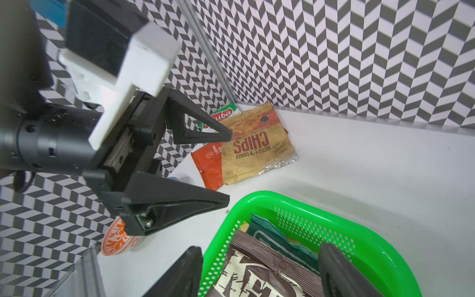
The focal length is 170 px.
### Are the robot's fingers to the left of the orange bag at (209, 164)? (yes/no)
no

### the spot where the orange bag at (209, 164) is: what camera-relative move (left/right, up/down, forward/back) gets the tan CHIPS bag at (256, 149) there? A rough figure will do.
15 cm left, 4 cm down, 4 cm forward

